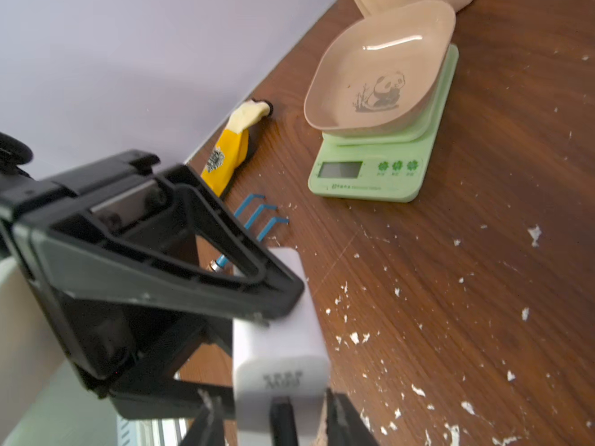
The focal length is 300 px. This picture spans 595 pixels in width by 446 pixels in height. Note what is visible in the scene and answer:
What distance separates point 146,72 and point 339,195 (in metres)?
0.447

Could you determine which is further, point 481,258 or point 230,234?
point 481,258

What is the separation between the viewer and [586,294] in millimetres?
228

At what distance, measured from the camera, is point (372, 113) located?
13.95 inches

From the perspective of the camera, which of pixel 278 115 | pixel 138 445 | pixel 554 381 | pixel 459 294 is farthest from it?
pixel 278 115

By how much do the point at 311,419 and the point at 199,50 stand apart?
629mm

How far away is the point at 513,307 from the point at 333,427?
0.221m

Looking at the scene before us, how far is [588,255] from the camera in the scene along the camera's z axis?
0.780 feet

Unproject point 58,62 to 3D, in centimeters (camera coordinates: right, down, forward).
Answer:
(-40.4, -25.2, 48.5)

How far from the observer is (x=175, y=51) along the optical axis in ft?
1.820

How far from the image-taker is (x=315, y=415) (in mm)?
92

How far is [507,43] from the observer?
0.346 meters

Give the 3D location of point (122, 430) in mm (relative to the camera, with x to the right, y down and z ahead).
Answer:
(-251, 276, 390)

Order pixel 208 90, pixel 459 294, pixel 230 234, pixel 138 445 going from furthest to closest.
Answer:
pixel 208 90 → pixel 138 445 → pixel 459 294 → pixel 230 234

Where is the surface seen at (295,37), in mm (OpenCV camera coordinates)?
(-8, -345, 634)

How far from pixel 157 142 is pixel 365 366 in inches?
22.79

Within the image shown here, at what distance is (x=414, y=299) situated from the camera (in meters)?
0.280

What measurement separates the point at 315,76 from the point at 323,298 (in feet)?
0.806

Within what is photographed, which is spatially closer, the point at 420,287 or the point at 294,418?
the point at 294,418

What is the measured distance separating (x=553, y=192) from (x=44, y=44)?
0.689 metres

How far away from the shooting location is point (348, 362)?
0.931 feet

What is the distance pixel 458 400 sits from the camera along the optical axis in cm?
23.5

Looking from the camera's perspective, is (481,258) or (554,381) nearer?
(554,381)
